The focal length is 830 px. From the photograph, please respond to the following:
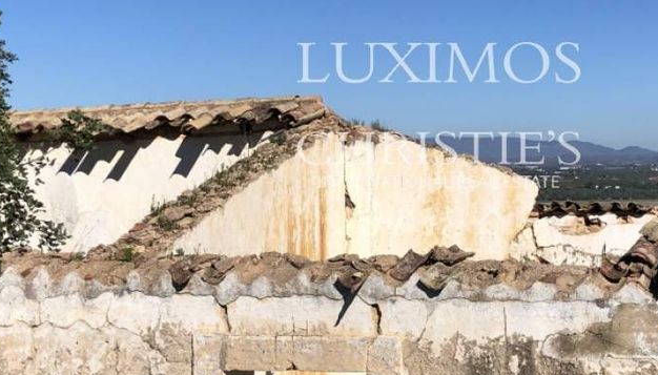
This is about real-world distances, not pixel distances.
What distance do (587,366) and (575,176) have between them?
4519cm

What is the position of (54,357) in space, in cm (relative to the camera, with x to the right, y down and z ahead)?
(-196, 122, 645)

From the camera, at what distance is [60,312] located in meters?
6.44

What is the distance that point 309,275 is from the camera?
5.90 metres

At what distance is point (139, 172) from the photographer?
10.3m

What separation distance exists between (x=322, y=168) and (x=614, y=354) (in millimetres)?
5070

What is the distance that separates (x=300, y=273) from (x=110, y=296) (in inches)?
56.0

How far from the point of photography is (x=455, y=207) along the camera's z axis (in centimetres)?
1154

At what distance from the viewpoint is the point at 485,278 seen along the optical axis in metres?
5.47

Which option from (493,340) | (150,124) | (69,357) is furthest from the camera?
(150,124)

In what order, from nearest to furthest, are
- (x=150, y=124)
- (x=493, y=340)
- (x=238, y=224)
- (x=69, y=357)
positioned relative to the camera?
1. (x=493, y=340)
2. (x=69, y=357)
3. (x=238, y=224)
4. (x=150, y=124)

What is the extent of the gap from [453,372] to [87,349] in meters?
2.68

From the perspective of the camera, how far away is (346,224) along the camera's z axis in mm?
10303

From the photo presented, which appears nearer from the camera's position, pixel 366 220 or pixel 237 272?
pixel 237 272

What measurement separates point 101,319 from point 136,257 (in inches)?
25.8

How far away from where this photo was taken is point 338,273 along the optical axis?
5810 millimetres

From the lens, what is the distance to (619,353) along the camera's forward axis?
5.09 m

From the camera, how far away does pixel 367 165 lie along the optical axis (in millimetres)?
10346

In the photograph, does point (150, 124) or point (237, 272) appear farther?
point (150, 124)

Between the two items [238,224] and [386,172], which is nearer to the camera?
[238,224]

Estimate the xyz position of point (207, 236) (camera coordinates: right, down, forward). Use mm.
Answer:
(-1079, 435, 7779)

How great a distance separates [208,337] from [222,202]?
7.32 ft

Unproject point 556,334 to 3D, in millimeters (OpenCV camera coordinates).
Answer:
(1458, 943, 5241)
